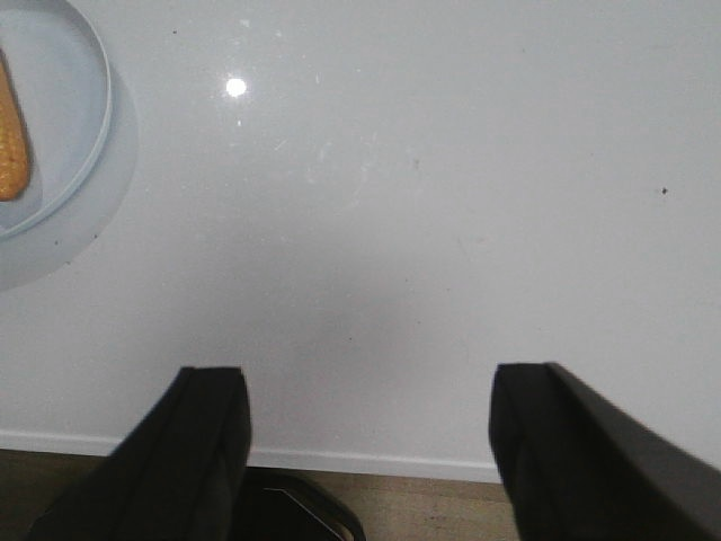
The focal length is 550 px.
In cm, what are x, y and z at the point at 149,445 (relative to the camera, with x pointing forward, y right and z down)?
(8.8, -3.2, 2.9)

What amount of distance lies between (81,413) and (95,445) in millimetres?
20

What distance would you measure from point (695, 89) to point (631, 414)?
213 millimetres

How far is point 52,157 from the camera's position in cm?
34.9

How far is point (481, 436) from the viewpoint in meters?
0.310

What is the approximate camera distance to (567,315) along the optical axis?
12.85 inches

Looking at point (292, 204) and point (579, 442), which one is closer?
point (579, 442)

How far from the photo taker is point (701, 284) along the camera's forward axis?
1.087 ft

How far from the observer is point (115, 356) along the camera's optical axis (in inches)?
12.58

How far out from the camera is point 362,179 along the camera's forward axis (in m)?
0.346

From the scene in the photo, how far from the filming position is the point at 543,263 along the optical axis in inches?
13.15

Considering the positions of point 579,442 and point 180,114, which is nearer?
point 579,442

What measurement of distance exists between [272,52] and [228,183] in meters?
0.095

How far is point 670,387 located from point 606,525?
11.16 inches

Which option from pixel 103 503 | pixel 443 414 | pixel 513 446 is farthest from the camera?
pixel 443 414

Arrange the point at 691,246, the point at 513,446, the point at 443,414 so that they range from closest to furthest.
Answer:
the point at 513,446
the point at 443,414
the point at 691,246

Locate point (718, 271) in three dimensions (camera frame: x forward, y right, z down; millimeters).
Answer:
(333, 215, 8)

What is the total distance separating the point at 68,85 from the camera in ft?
1.184

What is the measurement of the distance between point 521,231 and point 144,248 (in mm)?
228

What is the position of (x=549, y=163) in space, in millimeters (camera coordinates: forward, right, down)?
(350, 121, -59)

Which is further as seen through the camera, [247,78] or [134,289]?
[247,78]

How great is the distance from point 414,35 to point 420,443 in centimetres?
25.9

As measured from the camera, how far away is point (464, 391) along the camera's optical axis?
31.6 cm
